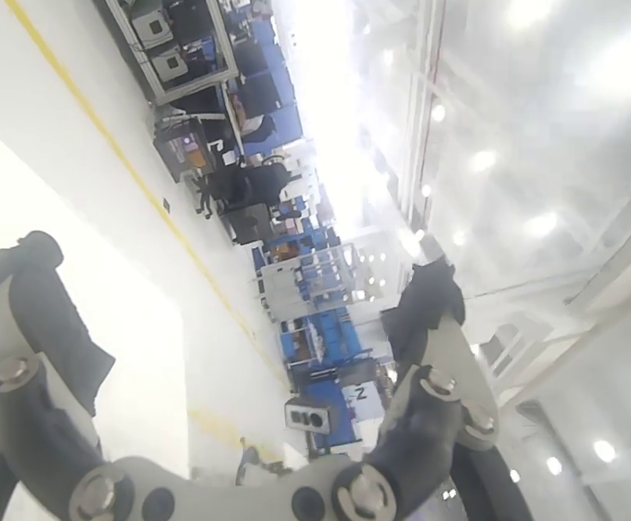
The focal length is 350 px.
Input: What's the depth of pixel <596, 184> in this frame (m)? Number only.
Output: 5.16
Input: What's the depth of pixel <586, 468> in this frame (m)? Number only.
Output: 6.68
Input: What's the depth of pixel <620, 120> in this frame (m)? Number only.
Output: 4.66
